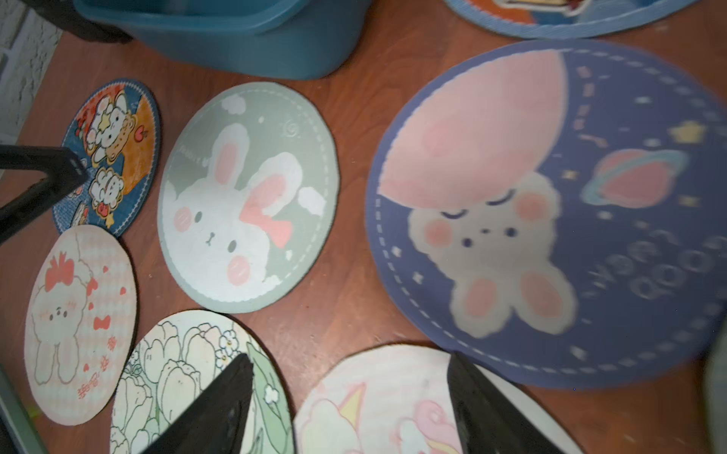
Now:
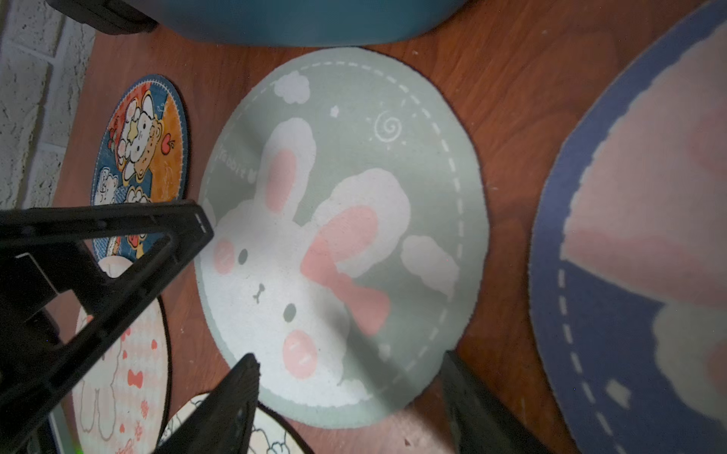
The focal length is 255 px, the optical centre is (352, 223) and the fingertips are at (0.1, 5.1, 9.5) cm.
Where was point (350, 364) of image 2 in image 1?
[269, 267]
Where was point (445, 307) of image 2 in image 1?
[319, 222]
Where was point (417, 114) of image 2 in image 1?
[306, 121]
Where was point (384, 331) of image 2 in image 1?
[289, 243]
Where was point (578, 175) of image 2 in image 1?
[385, 154]
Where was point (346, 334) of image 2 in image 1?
[267, 251]
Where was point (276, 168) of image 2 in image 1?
[223, 155]
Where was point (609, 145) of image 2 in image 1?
[397, 140]
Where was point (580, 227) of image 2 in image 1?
[385, 178]
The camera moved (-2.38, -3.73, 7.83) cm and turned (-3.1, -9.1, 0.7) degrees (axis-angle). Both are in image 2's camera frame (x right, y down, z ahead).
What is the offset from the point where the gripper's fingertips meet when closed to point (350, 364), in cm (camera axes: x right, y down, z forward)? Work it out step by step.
Same point in image 1: (269, 267)
Lens distortion: small
With the camera's turn undone = (269, 267) rotated by (3.1, 9.1, -0.7) degrees = (313, 252)
Shift in y = 252 - 364 = -112 px
Pixels from centre = 252 - 223 = 29 px
Depth = (focal length · move down - pixels from centre · move ahead) / shift = (255 · (-3.73) - 29 · 7.83) / (-112) = (-951.15 - 227.07) / (-112) = -1178.22 / (-112) = 10.5 cm
Right of the camera ≈ -0.1 cm
Down from the camera ≈ 5.4 cm
From the fingertips = (right, down, depth) - fingertips = (-0.1, 5.4, 10.5) - (0.1, 5.1, 9.5) = (-0.2, 0.3, 1.0) cm
Is that point where the fingertips would close? maybe
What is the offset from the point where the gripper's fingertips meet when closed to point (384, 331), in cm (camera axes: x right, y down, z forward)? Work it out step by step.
Same point in image 1: (289, 243)
Lens distortion: small
With the camera's turn undone = (289, 243) rotated by (3.1, 9.1, -0.7) degrees = (331, 229)
Shift in y = 229 - 331 = -102 px
Pixels from centre = 229 - 223 = 6 px
Depth = (focal length · move down - pixels from centre · move ahead) / shift = (255 · (-3.73) - 6 · 7.83) / (-102) = (-951.15 - 46.98) / (-102) = -998.13 / (-102) = 9.8 cm
Right of the camera ≈ 1.2 cm
Down from the camera ≈ 3.9 cm
From the fingertips = (right, down, depth) - fingertips = (1.2, 3.9, 9.8) - (0.1, 5.1, 9.5) = (1.1, -1.2, 0.3) cm
Is that point where the fingertips would close? maybe
